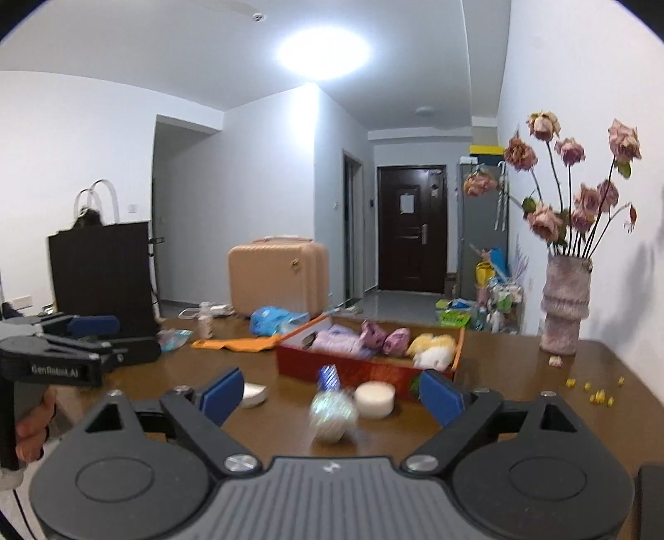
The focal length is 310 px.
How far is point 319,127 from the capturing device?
3.060m

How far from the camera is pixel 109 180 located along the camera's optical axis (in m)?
2.181

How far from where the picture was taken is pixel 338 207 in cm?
372.9

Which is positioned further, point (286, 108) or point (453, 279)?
point (453, 279)

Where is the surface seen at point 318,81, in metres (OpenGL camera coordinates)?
(-0.159, 2.429, -2.806)

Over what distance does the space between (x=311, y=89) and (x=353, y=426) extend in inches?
138.84

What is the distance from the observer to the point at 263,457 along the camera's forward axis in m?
0.350

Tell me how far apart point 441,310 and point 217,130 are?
3540 mm

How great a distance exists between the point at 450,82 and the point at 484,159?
3.195 ft

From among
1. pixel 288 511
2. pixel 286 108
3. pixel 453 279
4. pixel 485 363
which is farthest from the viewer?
pixel 453 279

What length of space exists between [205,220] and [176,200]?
723 mm

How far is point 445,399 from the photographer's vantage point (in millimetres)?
106

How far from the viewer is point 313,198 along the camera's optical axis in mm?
3094

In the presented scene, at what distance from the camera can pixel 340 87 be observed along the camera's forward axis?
9.724 feet

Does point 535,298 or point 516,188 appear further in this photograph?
point 516,188

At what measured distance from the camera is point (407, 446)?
368 millimetres

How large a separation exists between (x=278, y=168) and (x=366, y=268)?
2223 mm

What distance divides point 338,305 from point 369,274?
1.319 meters

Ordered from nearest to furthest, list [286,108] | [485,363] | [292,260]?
[485,363] → [292,260] → [286,108]

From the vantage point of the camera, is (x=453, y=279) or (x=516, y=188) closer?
(x=516, y=188)

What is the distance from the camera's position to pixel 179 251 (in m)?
3.993

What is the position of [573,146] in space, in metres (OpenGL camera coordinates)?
(0.448, 0.287, -0.390)

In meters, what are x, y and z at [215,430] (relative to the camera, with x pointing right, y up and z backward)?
(-0.029, -0.032, -0.068)
